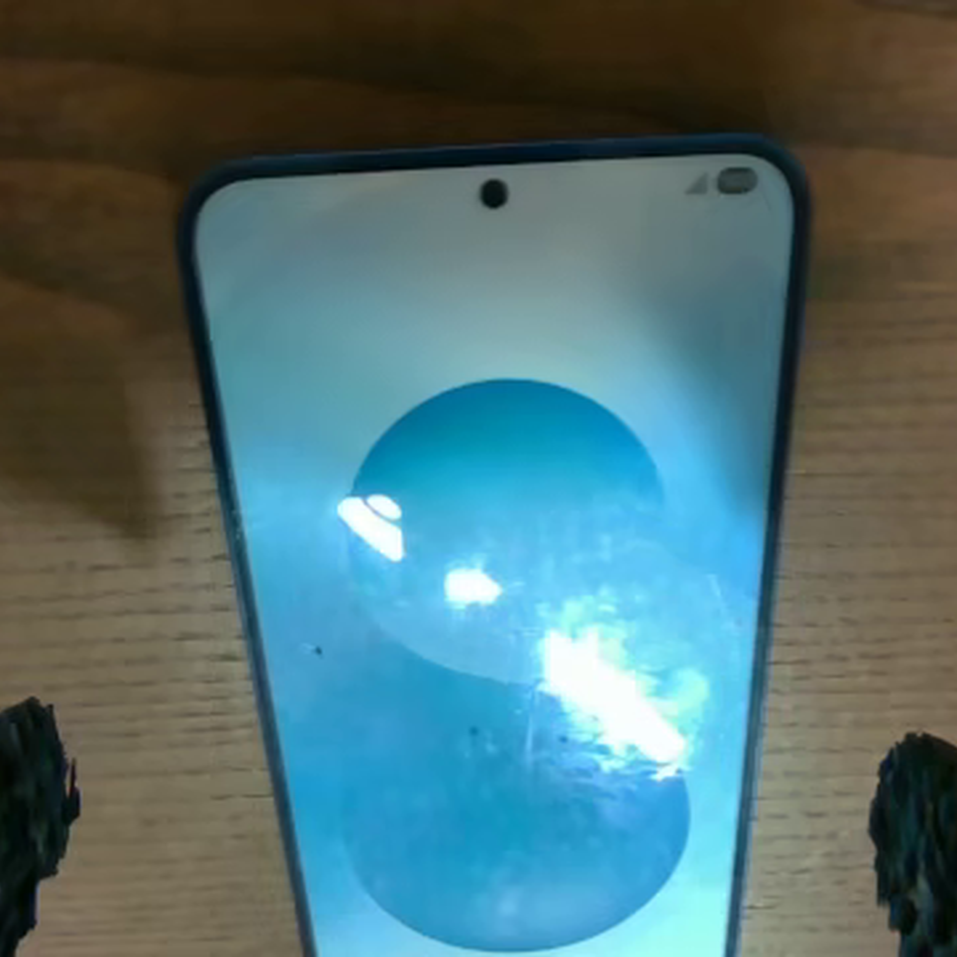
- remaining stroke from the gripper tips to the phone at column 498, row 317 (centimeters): 3.3
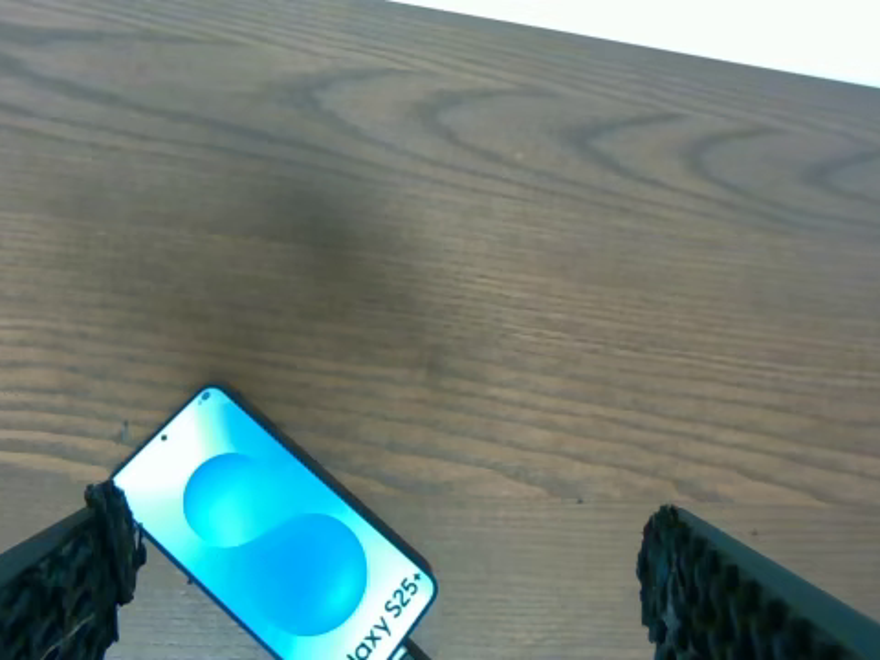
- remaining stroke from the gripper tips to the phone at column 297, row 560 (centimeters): 13.7
